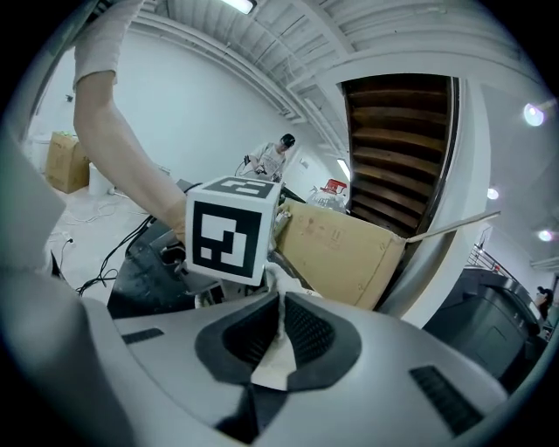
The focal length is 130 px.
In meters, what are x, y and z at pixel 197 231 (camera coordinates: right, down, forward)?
(-0.058, 0.004, 0.082)

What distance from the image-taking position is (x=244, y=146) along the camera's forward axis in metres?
2.110

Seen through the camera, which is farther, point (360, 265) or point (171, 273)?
point (360, 265)

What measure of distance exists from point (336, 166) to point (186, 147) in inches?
134.26

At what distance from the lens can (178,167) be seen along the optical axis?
1.747 metres

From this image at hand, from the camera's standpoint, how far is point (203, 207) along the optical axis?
78mm

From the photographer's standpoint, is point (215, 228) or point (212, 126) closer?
point (215, 228)

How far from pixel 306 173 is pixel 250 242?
324.4cm

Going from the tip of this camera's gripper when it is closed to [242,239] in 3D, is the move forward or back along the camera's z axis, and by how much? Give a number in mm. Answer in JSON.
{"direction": "back", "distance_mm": 23}

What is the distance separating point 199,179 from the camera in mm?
2008

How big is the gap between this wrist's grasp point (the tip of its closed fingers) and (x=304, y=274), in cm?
40.1

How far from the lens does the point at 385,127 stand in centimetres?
113.4

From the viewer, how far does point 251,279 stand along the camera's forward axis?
0.297 ft

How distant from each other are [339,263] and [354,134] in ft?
6.496

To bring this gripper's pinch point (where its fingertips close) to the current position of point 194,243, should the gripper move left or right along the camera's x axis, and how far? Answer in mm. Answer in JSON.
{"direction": "left", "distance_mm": 56}

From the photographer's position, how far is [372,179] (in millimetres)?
1699

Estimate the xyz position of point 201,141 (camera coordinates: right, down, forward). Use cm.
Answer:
(-133.4, -139.7, 174.9)

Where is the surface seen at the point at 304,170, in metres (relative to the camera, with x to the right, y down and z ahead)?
(0.520, -1.317, 2.941)

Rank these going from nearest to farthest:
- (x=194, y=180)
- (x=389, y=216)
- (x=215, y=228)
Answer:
(x=215, y=228), (x=389, y=216), (x=194, y=180)

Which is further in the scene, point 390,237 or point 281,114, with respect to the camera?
point 281,114

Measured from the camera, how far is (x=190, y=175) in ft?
6.250

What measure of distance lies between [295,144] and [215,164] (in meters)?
1.673

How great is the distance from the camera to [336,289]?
0.365 m

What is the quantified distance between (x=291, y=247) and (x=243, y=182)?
18.44 inches

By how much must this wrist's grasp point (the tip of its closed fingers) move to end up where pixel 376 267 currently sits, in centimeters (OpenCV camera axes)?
(24.8, 5.3, 18.3)

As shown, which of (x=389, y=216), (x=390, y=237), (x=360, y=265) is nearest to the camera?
(x=390, y=237)

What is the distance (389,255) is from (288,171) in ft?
9.218
